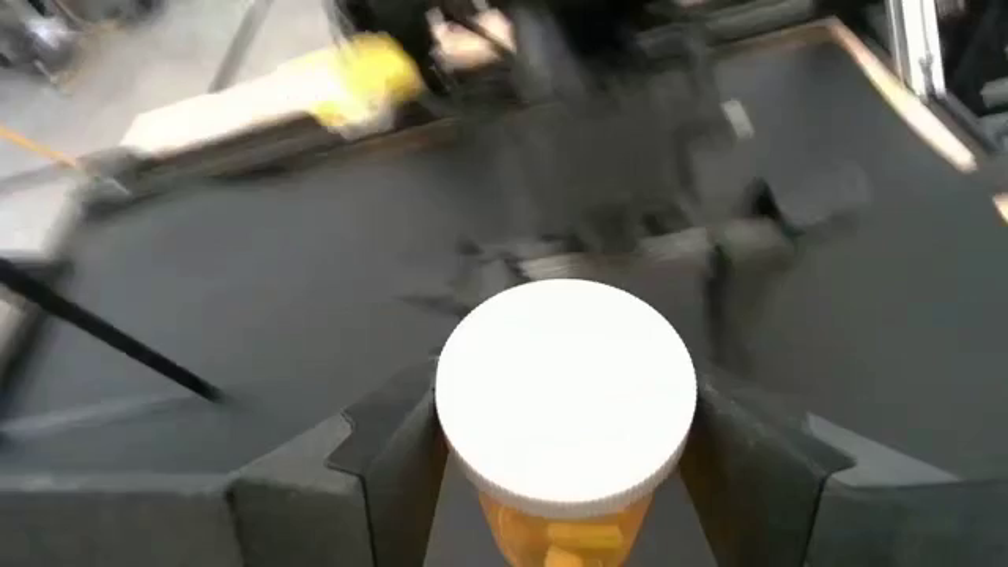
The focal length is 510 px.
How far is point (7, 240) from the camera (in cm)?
225.1
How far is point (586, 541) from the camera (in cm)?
8.6
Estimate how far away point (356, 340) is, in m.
0.34
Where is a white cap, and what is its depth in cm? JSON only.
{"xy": [564, 388], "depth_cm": 8.6}
